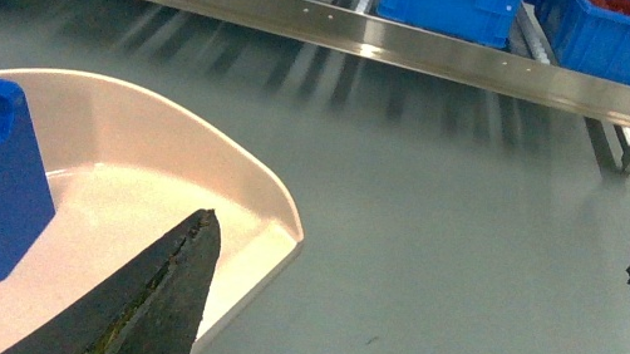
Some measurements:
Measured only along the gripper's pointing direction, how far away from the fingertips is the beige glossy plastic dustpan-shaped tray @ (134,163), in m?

Roughly 0.155 metres.

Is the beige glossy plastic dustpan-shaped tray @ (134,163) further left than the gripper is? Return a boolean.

True

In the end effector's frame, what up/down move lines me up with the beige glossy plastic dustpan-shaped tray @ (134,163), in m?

Down 0.094 metres.

